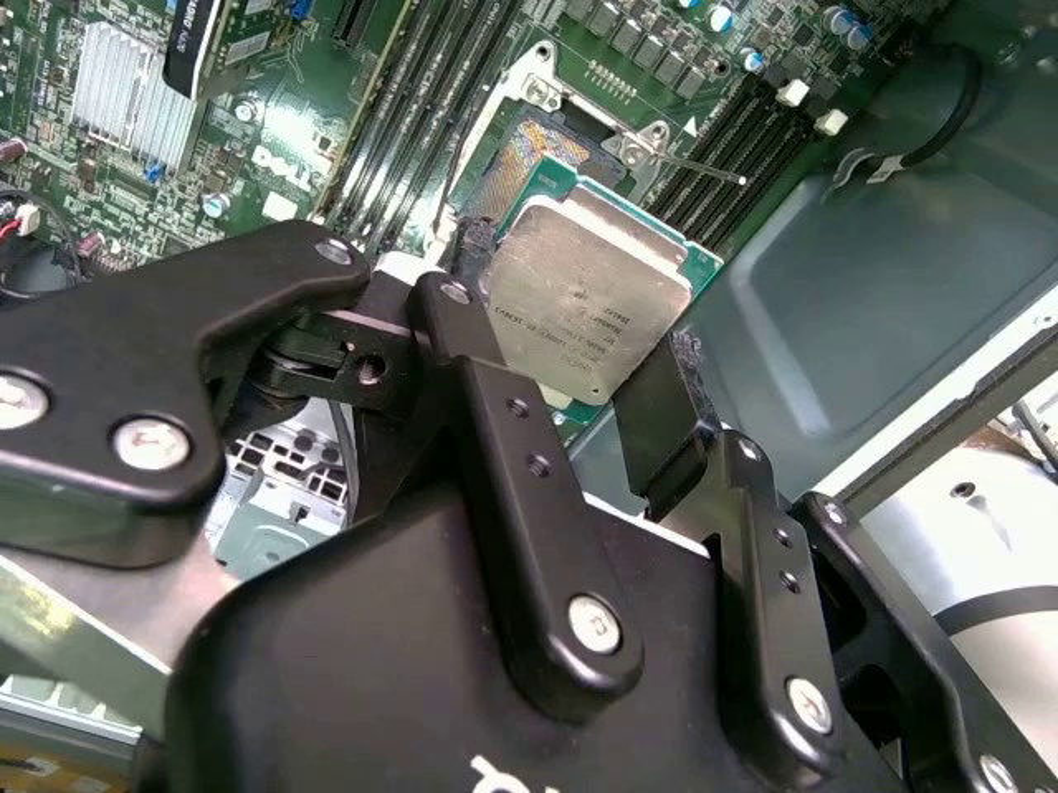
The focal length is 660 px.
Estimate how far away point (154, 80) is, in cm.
25.4
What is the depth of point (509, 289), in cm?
14.1
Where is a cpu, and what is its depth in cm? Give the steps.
Pixel: (594, 299)
Opposite edges: (498, 242), (661, 336)
Size in the image = sqrt((661 - 498)^2 + (336 - 242)^2) = 188 px
Actual size: about 4.3 cm
Distance from the camera = focal length * actual size / size in the image = 660 * 4.3 / 188 = 15.1 cm
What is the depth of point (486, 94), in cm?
26.0
